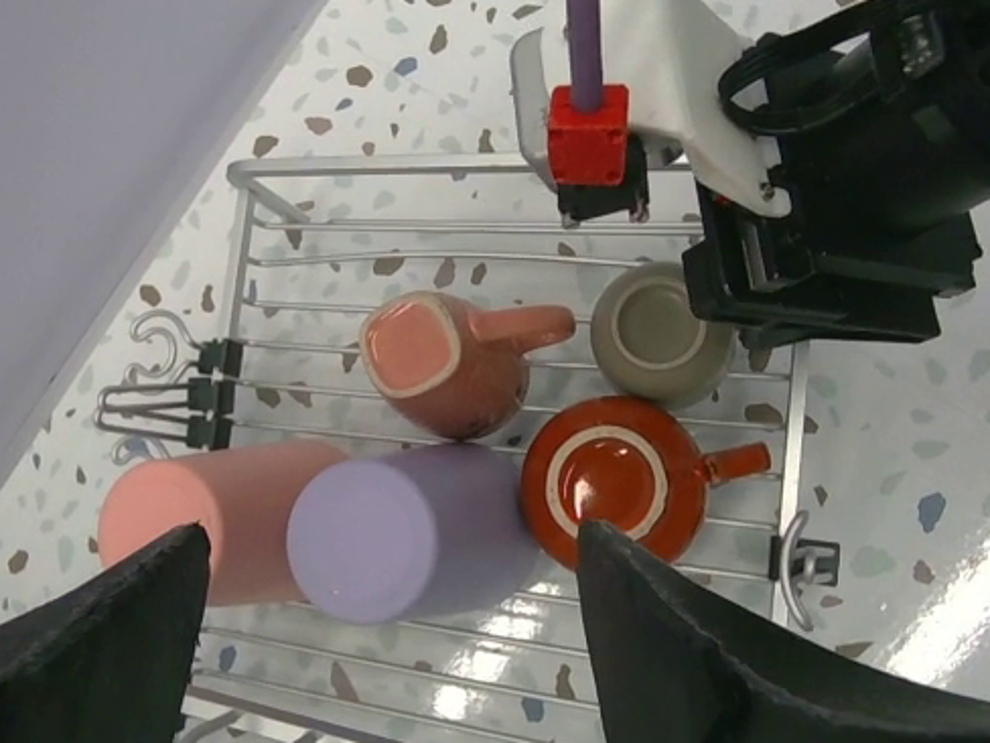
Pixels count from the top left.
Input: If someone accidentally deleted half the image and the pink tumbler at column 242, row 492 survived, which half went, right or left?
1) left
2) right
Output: 2
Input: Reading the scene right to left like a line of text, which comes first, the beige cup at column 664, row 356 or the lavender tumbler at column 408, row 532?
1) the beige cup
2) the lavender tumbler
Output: 1
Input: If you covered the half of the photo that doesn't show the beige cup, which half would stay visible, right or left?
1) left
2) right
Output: 2
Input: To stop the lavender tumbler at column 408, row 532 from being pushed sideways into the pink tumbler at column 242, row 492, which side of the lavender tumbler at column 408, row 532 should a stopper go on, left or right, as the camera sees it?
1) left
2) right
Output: 1
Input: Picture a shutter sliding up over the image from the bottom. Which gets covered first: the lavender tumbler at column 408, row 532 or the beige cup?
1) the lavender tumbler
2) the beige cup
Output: 1
